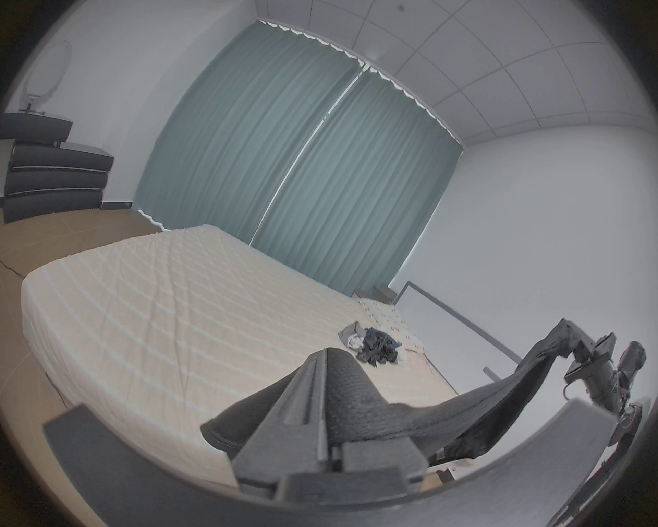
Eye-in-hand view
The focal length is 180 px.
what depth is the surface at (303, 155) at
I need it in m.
Roughly 1.63 m
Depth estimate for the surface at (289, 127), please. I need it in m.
Roughly 1.52 m
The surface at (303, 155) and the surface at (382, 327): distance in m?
Roughly 1.76 m
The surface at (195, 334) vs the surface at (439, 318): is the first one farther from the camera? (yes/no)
No
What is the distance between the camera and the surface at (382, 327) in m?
Roughly 1.30 m
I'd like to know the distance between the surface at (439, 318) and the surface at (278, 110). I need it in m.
Roughly 2.49 m
